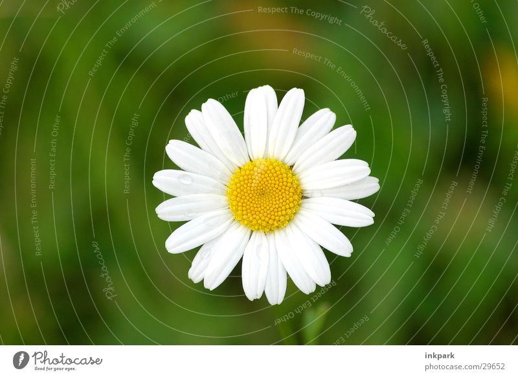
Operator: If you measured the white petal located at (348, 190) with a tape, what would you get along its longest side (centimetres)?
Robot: 1.5 cm
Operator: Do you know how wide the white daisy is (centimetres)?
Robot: 4.5 cm
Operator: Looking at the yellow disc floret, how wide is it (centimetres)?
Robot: 1.5 cm
